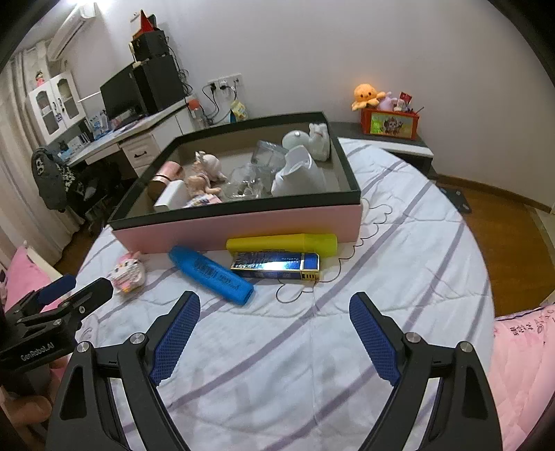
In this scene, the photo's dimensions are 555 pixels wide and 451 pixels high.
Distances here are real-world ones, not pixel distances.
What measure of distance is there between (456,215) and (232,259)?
0.27 metres

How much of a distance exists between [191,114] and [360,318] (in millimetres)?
1495

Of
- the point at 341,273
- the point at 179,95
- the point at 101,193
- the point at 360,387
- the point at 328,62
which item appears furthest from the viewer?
the point at 101,193

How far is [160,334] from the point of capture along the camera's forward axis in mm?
72

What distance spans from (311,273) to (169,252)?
0.15 m

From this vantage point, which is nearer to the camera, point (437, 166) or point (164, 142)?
point (164, 142)

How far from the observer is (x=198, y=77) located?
1078 millimetres

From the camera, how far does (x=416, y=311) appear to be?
0.448ft

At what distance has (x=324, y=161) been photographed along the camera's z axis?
0.950 ft

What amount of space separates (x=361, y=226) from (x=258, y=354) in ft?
0.51

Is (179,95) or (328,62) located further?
(179,95)

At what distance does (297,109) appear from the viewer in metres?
1.17

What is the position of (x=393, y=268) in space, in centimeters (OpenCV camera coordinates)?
(10.6, 2.7, 16.8)

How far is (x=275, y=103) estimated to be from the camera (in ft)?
3.84

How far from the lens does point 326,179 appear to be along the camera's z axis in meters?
0.26

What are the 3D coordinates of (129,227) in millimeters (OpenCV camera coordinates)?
(-161, -12, 202)

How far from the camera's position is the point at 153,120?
2.938 ft

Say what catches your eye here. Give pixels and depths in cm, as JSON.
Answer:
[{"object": "orange toy bin", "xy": [390, 121], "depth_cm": 89.9}, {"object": "pink box", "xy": [242, 225], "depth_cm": 18.9}, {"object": "blue highlighter", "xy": [211, 276], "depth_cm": 18.5}, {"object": "blue-and-gold lighter", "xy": [275, 265], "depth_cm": 18.2}, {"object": "yellow highlighter", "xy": [280, 245], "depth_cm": 18.8}]
